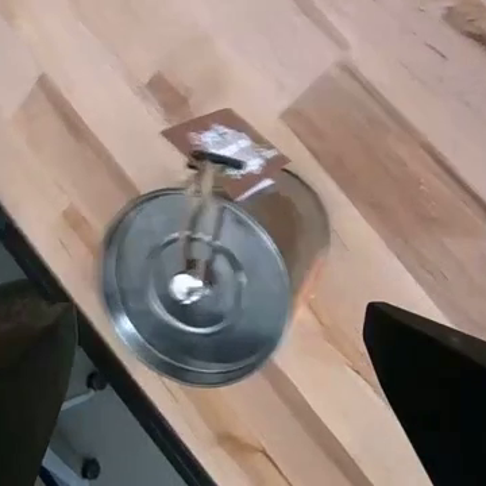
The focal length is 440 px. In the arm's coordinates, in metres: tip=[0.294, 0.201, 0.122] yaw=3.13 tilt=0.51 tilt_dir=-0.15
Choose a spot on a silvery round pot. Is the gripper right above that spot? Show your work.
Silvery round pot: pixel (205, 282)
Spot straight below the gripper: (283, 269)
Error right in the image ≈ -0.027 m
Error up in the image ≈ -0.009 m
Image right, in the arm's axes = (cos(yaw), sin(yaw)) = (cos(3.13), sin(3.13)) = (-1.000, 0.012)
Image up, in the arm's axes = (-sin(yaw), cos(yaw)) = (-0.012, -1.000)
Move = error right × image right + error up × image up = -0.027 × (-1.000, 0.012) + (-0.009) × (-0.012, -1.000) = (0.027, 0.009) m
Target = tip + move = (0.294, 0.201) + (0.027, 0.009) = (0.321, 0.210) m
Length of the move = √(0.027² + 0.009²) = 0.028 m
Lined up (within 0.02 m)? 0.028 ≥ 0.02, so no
